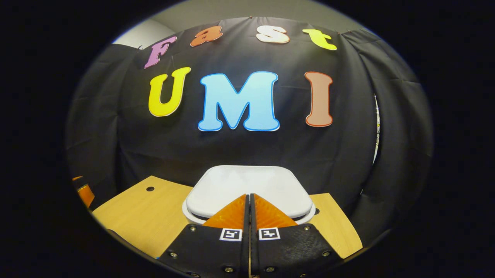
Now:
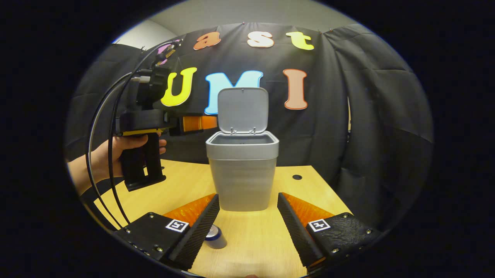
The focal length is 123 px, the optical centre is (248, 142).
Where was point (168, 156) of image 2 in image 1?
[160, 174]
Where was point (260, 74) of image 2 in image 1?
[274, 76]
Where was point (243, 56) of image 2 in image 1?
[251, 53]
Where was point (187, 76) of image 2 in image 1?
[179, 78]
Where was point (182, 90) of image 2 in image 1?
[172, 97]
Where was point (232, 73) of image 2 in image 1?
[236, 75]
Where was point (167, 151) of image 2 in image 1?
[158, 169]
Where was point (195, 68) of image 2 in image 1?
[188, 68]
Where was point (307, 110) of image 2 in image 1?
[331, 128]
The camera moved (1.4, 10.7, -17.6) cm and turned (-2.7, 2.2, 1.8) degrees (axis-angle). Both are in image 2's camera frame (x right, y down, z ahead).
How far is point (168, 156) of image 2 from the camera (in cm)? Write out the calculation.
In image 1: (160, 174)
Lens distortion: too large to triangulate
Depth ≈ 79.2 cm
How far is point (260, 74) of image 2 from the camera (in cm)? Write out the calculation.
In image 1: (274, 76)
Lens distortion: too large to triangulate
Depth ≈ 60.9 cm
